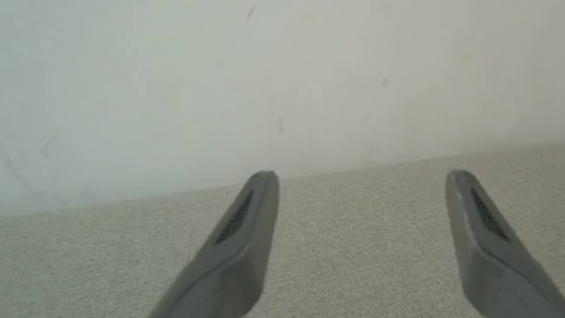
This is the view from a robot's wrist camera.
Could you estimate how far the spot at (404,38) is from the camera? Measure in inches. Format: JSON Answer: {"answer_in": 18.5}
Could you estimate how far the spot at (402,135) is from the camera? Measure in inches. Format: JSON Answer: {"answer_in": 21.4}
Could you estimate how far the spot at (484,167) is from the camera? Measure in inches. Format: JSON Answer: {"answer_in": 15.8}
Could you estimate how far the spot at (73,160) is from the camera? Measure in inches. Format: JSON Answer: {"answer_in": 18.8}
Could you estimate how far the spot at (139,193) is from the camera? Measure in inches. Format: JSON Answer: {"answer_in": 20.1}
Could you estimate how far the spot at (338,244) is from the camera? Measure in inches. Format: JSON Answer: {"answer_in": 12.4}
